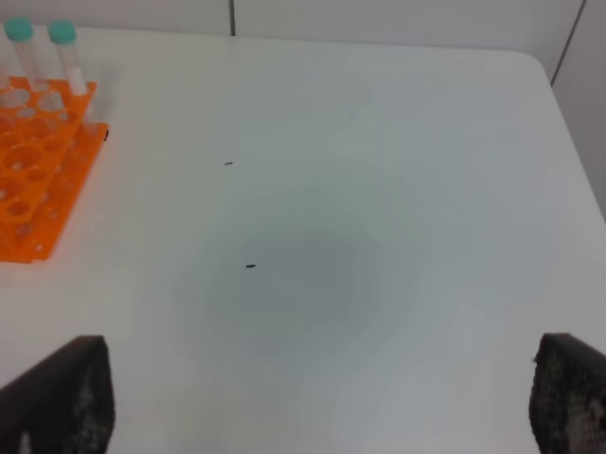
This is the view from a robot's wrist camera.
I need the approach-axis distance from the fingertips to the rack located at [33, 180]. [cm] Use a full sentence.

Counting only the direction the gripper points, the rack located at [33, 180] is ahead of the jaw tips by 35.2 cm.

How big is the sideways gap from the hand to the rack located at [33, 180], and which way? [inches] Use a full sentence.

I need to move sideways to line up with the rack located at [33, 180], and the move is 8.2 in to the left.

